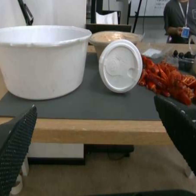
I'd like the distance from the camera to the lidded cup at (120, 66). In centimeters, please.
about 30.1 centimeters
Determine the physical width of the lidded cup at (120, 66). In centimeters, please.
about 9.2 centimeters
